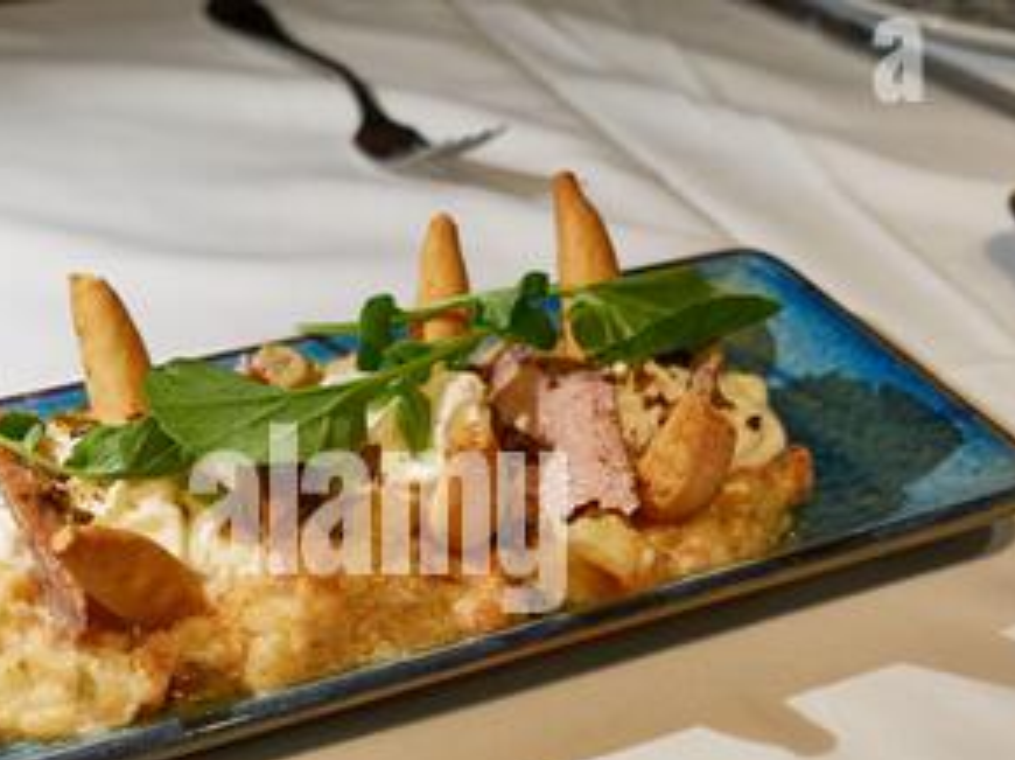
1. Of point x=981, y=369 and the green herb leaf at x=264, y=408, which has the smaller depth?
The green herb leaf at x=264, y=408.
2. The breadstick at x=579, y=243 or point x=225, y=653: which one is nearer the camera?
Point x=225, y=653.
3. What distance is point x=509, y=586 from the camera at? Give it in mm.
493 millimetres.
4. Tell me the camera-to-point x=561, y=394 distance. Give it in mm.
518 millimetres.
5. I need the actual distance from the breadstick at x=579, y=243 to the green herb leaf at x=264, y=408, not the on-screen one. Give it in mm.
103 millimetres.
